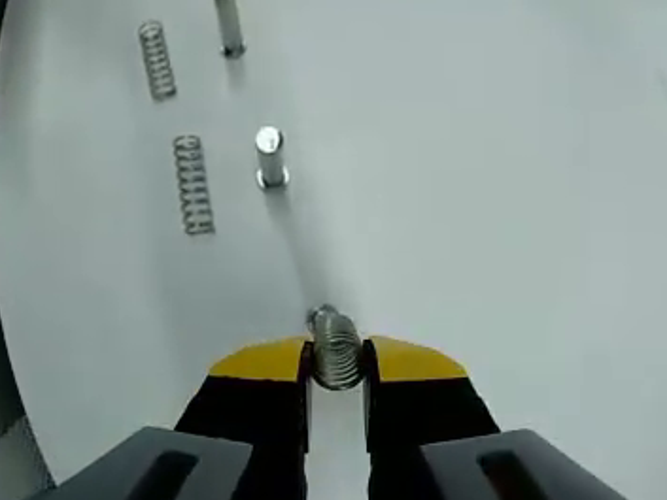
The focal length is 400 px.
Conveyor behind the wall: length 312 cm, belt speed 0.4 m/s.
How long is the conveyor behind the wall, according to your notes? 312 cm
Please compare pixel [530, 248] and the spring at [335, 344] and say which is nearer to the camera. the spring at [335, 344]
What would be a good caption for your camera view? A gripper closes around a coiled spring on a white surface.
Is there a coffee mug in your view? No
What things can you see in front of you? Metal springs, metal pins, gripper fingers, a white surface
